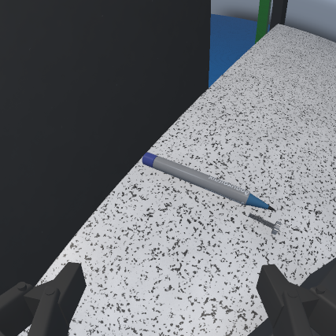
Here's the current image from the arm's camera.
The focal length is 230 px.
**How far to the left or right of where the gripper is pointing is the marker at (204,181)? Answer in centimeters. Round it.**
right by 3 centimeters

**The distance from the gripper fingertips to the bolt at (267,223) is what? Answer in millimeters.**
119 millimeters

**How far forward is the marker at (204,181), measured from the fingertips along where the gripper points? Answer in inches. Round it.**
5 inches

